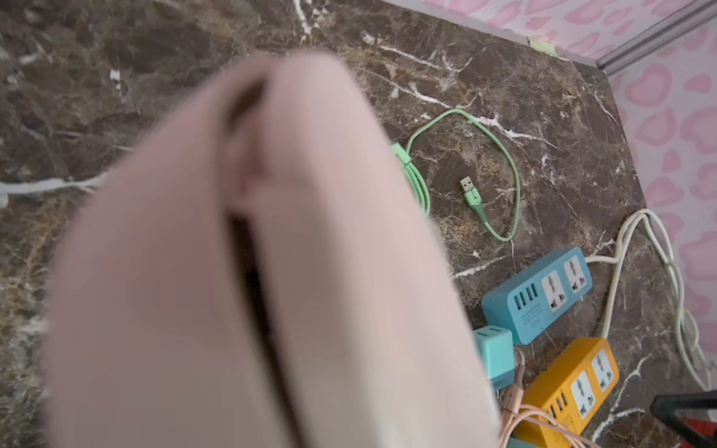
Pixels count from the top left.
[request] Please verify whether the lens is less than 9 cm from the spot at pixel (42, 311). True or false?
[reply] false
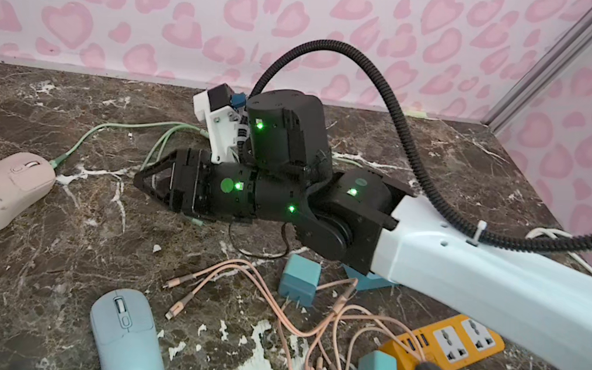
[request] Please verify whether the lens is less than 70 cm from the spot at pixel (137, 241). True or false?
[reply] true
